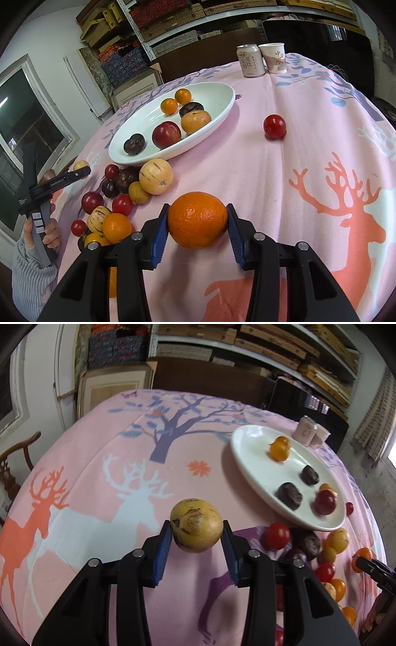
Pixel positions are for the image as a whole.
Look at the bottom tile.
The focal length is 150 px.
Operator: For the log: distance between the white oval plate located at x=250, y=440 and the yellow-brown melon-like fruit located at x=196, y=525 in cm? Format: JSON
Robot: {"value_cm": 23.7}
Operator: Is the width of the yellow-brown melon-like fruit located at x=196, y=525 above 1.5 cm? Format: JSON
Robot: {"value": true}
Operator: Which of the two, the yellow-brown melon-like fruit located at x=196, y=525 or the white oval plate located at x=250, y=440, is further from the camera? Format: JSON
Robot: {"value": "white oval plate"}
